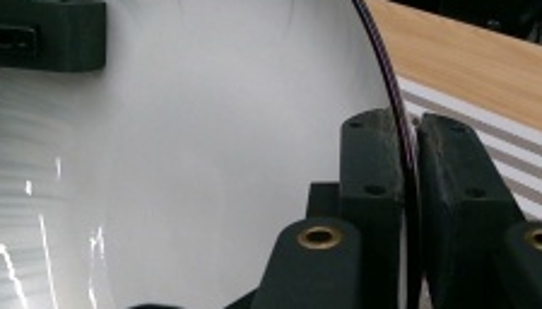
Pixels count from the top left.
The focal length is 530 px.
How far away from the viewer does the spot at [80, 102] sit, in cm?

The spot at [80, 102] appears at a camera distance of 19.9 centimeters.

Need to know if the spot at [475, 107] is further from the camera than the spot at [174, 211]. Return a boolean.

True

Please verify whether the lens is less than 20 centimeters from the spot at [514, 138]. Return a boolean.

False

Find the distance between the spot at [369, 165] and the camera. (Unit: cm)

The distance between the lens and the spot at [369, 165] is 8.4 centimeters.

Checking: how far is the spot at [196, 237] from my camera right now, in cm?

From where the picture was taken, the spot at [196, 237] is about 17.4 centimeters away.

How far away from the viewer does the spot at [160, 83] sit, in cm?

The estimated depth of the spot at [160, 83] from the camera is 18.0 centimeters.

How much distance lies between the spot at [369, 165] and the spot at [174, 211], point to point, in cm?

The real-world distance between the spot at [369, 165] and the spot at [174, 211] is approximately 10.9 centimeters.

